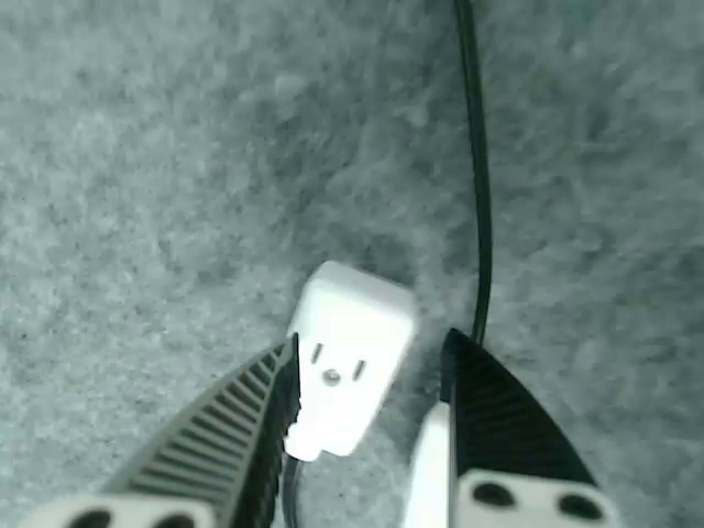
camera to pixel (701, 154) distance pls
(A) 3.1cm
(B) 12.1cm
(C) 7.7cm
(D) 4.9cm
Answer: B
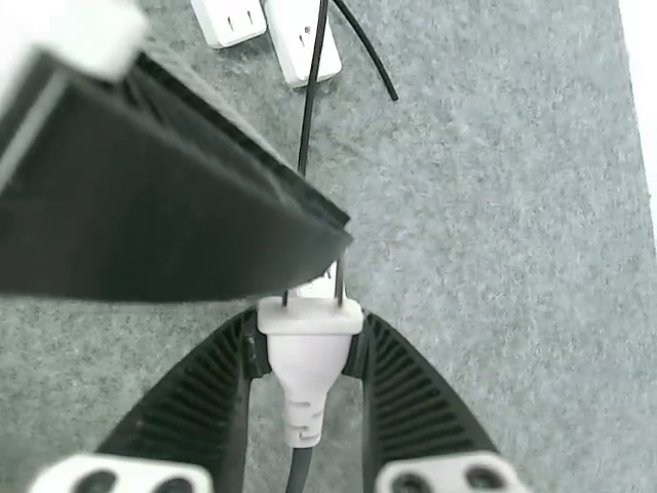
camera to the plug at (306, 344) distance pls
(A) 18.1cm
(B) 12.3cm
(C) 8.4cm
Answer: B
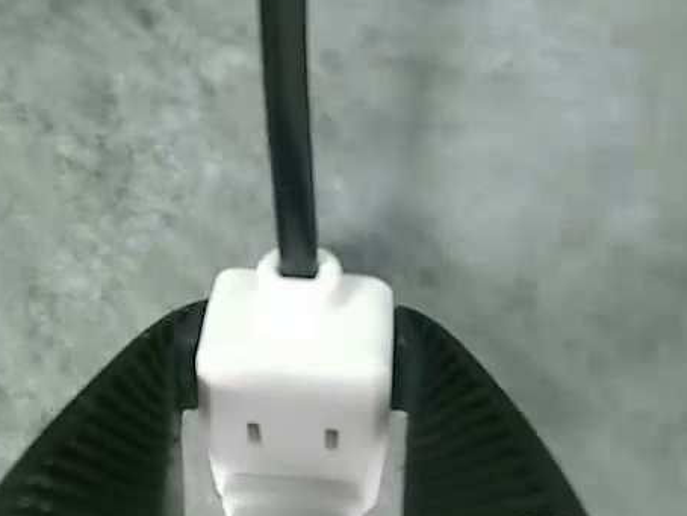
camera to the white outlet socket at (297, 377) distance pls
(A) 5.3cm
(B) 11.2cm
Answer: B
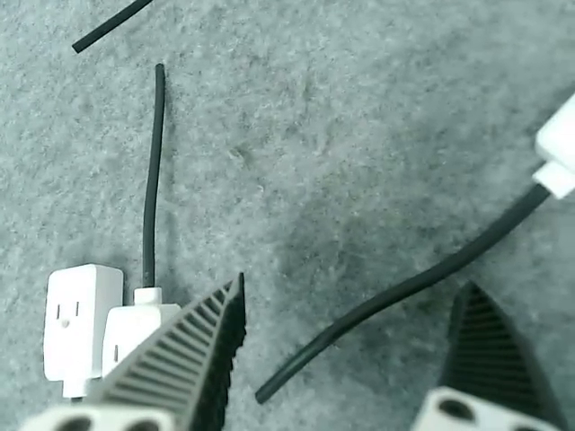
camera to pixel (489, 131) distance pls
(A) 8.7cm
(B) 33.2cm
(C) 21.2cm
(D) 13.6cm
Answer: D
